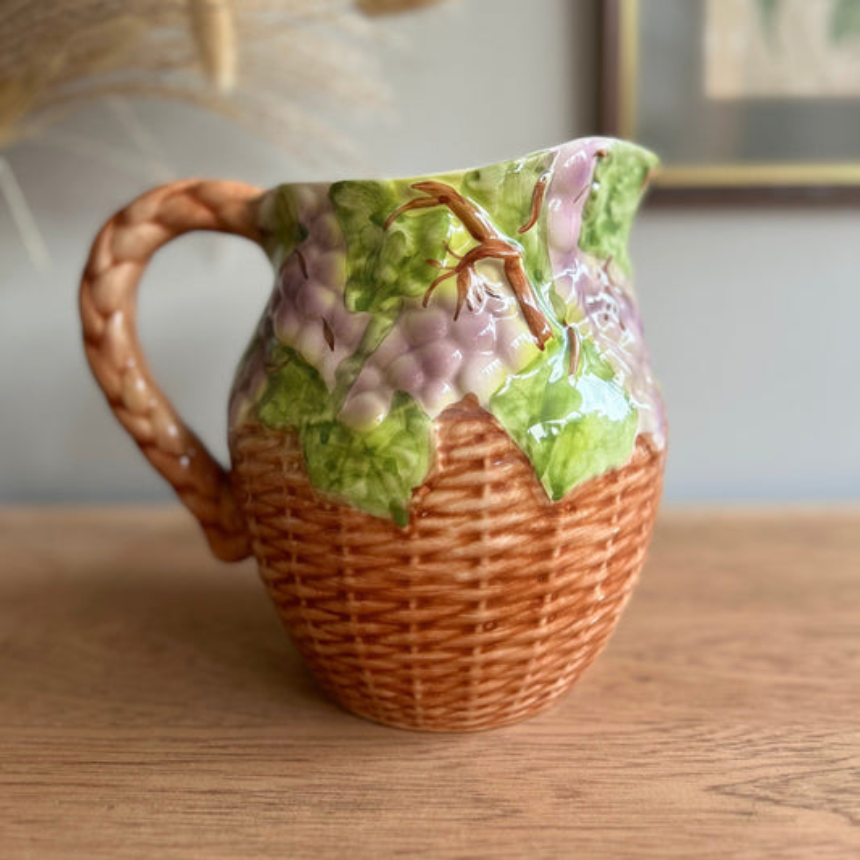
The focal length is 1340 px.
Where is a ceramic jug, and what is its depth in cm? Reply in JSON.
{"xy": [420, 420], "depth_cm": 41.3}
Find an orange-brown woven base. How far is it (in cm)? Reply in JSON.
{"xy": [447, 575], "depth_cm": 42.3}
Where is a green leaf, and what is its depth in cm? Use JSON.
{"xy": [346, 447], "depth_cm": 42.0}
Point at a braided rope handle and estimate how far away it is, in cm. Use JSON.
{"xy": [126, 349], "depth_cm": 48.2}
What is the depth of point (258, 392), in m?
0.45
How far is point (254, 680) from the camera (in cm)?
51.0
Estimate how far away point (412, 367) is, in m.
0.41
